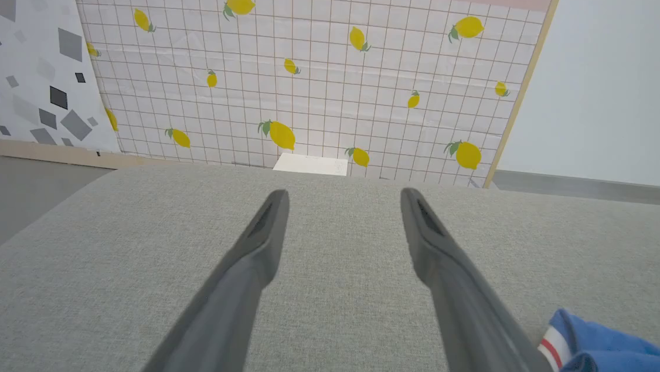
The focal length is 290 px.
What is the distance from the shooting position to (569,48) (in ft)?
2.80

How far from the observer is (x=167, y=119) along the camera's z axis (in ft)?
2.98

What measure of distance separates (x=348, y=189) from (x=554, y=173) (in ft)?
3.64

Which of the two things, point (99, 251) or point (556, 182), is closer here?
point (99, 251)

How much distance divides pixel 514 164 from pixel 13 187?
1789 millimetres

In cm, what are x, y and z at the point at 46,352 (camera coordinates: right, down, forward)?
(-18.8, 11.1, 18.2)

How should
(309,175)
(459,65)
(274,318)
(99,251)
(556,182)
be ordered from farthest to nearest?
(556,182) → (459,65) → (309,175) → (99,251) → (274,318)

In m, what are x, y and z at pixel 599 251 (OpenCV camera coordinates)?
(0.294, 0.072, 0.297)

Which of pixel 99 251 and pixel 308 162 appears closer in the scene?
pixel 99 251

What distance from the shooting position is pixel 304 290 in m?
0.23

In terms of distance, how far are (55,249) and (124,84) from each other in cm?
79.2

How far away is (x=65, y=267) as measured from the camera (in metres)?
0.24

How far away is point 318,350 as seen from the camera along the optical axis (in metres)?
0.19

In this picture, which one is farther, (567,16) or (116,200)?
(567,16)

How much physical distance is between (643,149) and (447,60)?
929 millimetres

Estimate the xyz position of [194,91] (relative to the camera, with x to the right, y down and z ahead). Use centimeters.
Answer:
(-41.0, -28.7, 85.1)

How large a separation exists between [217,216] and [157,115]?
0.78 meters

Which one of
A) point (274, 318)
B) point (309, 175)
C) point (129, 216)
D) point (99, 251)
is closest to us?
point (274, 318)

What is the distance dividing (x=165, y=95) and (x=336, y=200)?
0.79m

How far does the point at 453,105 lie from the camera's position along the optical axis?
0.81m

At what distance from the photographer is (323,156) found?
933mm

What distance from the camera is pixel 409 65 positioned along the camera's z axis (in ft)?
2.50

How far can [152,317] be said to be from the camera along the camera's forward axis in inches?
8.18
